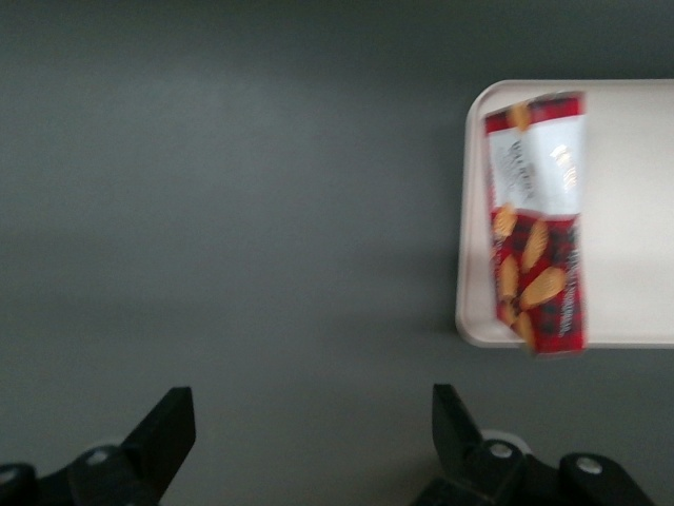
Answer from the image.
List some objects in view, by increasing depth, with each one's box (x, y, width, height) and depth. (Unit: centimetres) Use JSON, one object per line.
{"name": "red snack packet", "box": [484, 93, 102, 260], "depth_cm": 31.2}
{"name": "white tray", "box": [456, 80, 218, 267], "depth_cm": 42.0}

